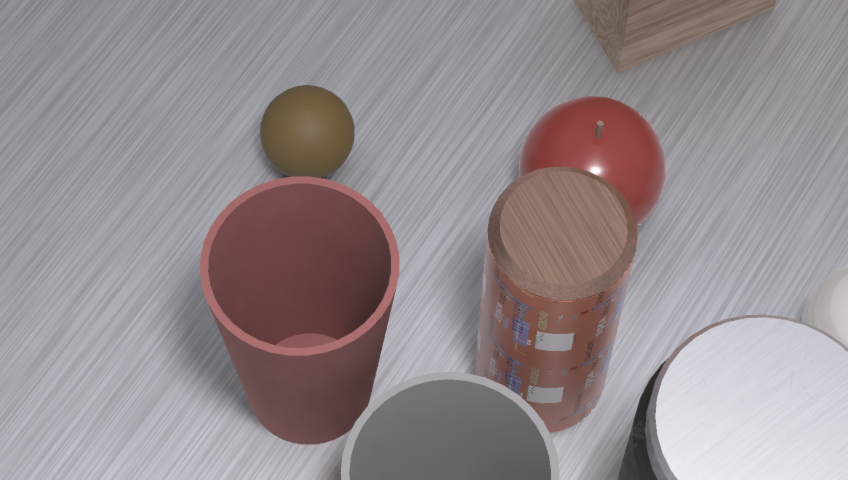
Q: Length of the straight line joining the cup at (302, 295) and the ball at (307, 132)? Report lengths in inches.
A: In the real scene, the cup at (302, 295) and the ball at (307, 132) are separated by 2.9 inches, point to point.
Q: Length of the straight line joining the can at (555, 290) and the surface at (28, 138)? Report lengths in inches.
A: In the real scene, the can at (555, 290) and the surface at (28, 138) are separated by 11.2 inches, point to point.
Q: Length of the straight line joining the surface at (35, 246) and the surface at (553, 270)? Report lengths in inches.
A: In the real scene, the surface at (35, 246) and the surface at (553, 270) are separated by 10.1 inches, point to point.
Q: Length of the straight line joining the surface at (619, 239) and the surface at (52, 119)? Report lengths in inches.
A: In the real scene, the surface at (619, 239) and the surface at (52, 119) are separated by 11.5 inches, point to point.
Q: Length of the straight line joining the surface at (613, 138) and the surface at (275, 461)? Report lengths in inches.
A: In the real scene, the surface at (613, 138) and the surface at (275, 461) are separated by 7.4 inches, point to point.
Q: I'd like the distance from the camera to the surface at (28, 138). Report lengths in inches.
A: The depth of the surface at (28, 138) is 36.2 inches.
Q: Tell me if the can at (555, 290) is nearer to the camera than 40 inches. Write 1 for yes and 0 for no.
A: 1
